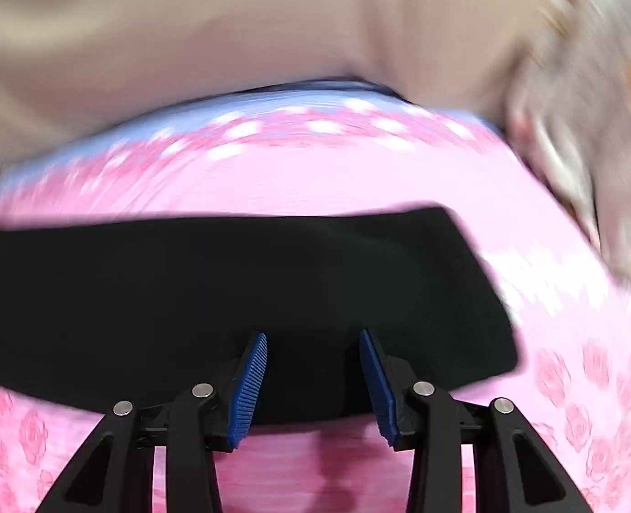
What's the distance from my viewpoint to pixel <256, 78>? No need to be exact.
0.35 m

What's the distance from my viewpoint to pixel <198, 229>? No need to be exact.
0.19 m

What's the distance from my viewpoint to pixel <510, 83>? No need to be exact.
0.27 m

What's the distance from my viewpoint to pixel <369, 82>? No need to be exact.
0.37 m

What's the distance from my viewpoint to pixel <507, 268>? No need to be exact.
0.17 m

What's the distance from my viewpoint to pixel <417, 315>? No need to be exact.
0.14 m

